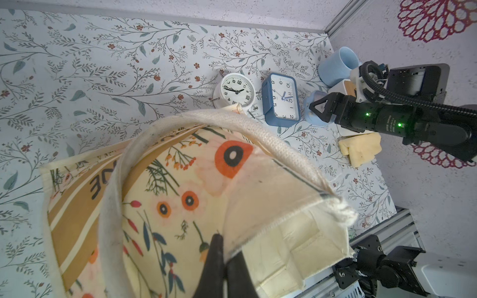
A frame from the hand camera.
Q1. How far is the pale blue mug from where the picture was taken? [millimetres] Return JSON.
A1. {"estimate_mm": 560}

Q2. What's your best estimate of how long the pale blue mug is? [millimetres] Return JSON.
A2. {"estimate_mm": 146}

Q3. I'd like to know the width of the pale blue mug. [millimetres] Return JSON.
A3. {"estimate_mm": 92}

